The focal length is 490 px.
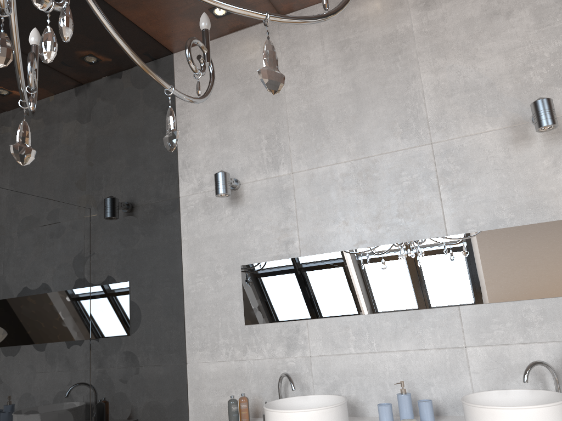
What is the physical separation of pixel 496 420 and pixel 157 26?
306 centimetres

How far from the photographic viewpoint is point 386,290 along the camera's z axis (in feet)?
9.00

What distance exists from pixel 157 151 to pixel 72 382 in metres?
1.56

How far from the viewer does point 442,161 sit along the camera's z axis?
108 inches

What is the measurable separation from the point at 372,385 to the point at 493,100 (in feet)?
5.63

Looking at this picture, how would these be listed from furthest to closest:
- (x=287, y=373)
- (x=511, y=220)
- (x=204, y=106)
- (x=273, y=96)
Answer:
(x=204, y=106), (x=273, y=96), (x=287, y=373), (x=511, y=220)

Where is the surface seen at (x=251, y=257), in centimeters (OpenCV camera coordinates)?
(-19, 31, 313)

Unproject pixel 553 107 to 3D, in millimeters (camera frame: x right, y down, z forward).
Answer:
(1334, -506, 2382)

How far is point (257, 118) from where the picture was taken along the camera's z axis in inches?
130

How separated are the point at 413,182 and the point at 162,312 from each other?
172 centimetres

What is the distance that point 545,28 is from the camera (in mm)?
2650

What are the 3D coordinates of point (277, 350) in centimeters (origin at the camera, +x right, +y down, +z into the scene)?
(-2, 85, 295)

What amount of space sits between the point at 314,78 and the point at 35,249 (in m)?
1.93

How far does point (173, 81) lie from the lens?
3.62 metres

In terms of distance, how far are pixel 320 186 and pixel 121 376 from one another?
1.58 meters

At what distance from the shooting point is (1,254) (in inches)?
82.9

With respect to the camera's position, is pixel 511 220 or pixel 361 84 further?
pixel 361 84

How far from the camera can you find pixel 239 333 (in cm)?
307

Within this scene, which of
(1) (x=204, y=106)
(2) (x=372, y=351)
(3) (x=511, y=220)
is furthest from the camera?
(1) (x=204, y=106)

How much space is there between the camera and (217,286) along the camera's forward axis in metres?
3.19

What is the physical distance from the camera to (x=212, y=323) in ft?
10.4

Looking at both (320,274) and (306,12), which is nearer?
(320,274)

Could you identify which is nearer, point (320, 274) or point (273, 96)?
point (320, 274)
